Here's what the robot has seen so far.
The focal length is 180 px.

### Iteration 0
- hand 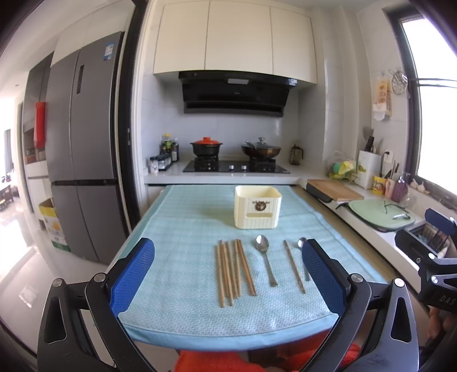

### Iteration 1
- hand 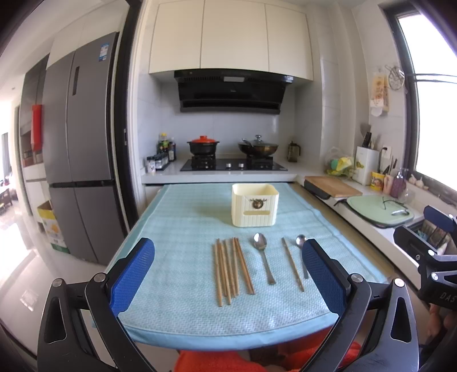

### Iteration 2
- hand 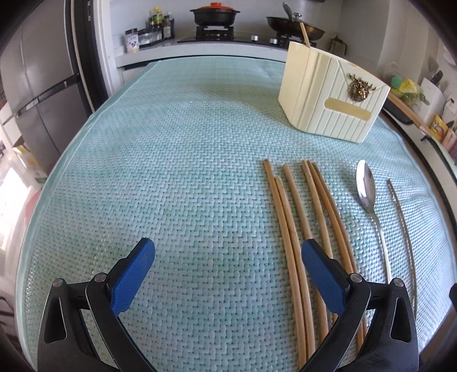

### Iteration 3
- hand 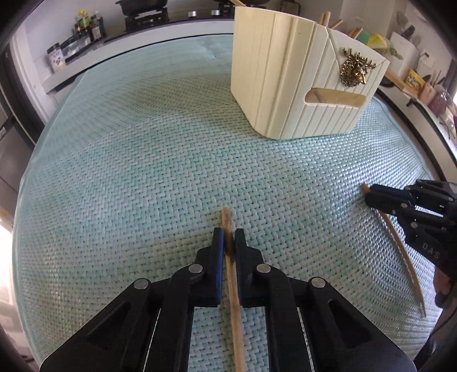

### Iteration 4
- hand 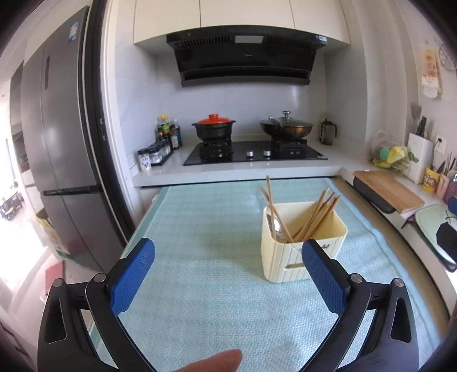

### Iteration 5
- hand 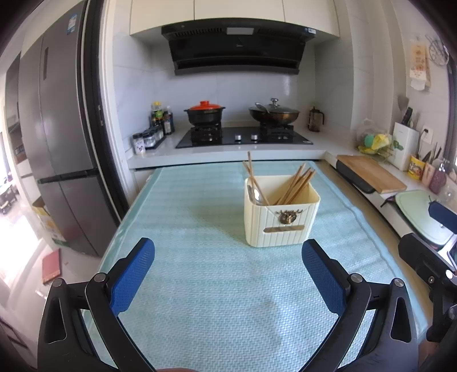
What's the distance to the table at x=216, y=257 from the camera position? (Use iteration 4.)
Around 40.3 centimetres.
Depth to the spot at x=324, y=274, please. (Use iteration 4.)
7.4 centimetres from the camera.
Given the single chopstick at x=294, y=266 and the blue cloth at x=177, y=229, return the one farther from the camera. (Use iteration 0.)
The blue cloth is the more distant one.
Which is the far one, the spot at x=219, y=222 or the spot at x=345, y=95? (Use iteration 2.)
It's the spot at x=345, y=95.
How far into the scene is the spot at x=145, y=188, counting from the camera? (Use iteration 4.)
Depth: 78.9 centimetres.
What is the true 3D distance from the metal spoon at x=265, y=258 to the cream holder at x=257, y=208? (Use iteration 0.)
That's roughly 18.0 centimetres.
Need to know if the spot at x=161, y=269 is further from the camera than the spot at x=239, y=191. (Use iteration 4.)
nope
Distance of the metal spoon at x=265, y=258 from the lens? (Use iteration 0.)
I'd estimate 47.0 centimetres.
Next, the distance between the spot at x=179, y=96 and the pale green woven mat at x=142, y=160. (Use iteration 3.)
Straight line: 11.0 centimetres.
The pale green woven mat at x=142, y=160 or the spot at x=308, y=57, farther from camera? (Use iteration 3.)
The pale green woven mat at x=142, y=160 is the more distant one.
